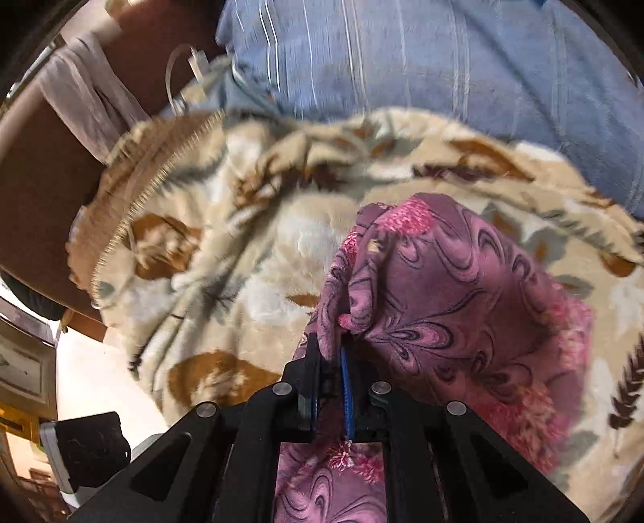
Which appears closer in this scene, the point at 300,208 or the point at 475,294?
the point at 475,294

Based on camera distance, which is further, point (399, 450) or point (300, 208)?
point (300, 208)

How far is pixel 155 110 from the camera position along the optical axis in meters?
0.35

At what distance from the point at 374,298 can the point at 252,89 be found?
1.475 ft

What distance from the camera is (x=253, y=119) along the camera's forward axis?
0.31m

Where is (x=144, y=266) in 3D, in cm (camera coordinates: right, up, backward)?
(-23.5, 1.1, -25.8)

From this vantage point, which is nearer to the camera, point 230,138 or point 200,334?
point 200,334

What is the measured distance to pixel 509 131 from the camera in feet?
0.67

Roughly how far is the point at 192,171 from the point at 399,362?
0.34m

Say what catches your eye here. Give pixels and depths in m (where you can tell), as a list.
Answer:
- brown headboard (44,169)
- purple cloth (451,306): 0.094 m
- blanket (242,258): 0.267 m
- large blue striped cushion (423,56)

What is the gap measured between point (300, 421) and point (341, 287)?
59 mm

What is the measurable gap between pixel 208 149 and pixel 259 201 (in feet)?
0.46

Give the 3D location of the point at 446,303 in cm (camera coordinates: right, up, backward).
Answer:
(5.0, -1.2, -9.4)

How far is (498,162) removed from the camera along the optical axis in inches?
8.40

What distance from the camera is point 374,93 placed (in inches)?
10.82

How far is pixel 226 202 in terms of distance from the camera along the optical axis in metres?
0.27

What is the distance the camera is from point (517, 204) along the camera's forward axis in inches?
7.65

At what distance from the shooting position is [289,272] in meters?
0.21
